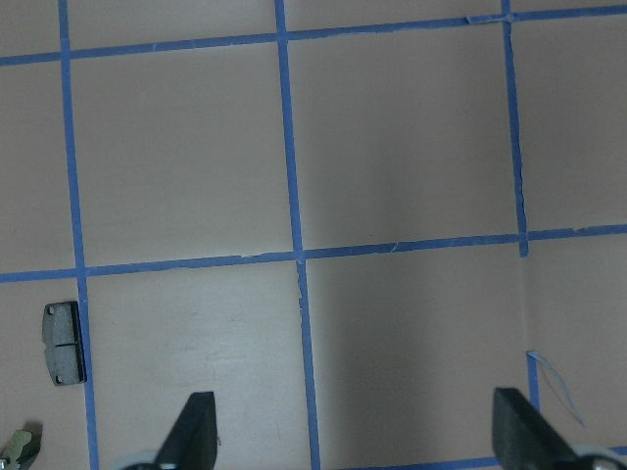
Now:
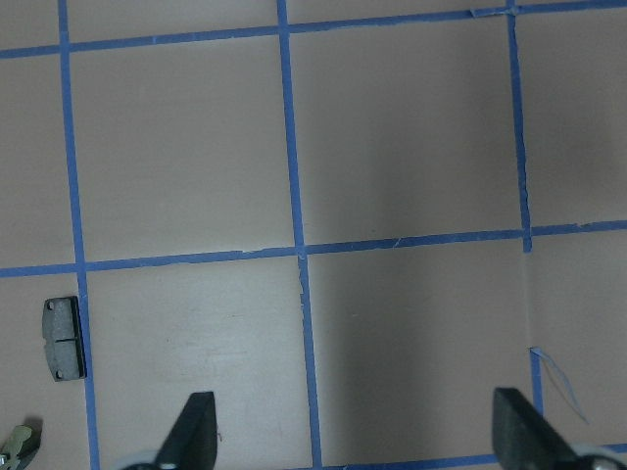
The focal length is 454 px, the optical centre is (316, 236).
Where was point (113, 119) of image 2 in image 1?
[113, 126]
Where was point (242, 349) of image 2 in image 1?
[241, 353]
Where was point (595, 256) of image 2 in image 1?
[591, 260]
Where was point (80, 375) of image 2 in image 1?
[80, 380]
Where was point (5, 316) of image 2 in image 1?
[5, 321]
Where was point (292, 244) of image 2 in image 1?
[291, 249]
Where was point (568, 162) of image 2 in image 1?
[564, 167]
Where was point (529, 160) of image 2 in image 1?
[525, 165]
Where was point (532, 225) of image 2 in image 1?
[528, 230]
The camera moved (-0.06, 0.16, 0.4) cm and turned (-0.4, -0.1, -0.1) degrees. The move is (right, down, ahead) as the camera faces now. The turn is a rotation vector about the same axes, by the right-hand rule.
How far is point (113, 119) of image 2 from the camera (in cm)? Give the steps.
Match in image 1: (113, 126)
Lens distortion: small
Without the rotation = (113, 126) rotated by (0.4, 0.1, 0.1) degrees = (114, 122)
Shift in y = 122 - 119 = 3 px, too small to triangulate
Depth by eye ≈ 49.1 cm
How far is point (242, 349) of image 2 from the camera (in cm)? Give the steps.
Match in image 1: (241, 353)
Lens distortion: small
Without the rotation = (241, 353) rotated by (0.4, 0.1, 0.1) degrees = (242, 349)
Shift in x = 242 - 242 = 0 px, too small to triangulate
Depth by eye ≈ 48.9 cm
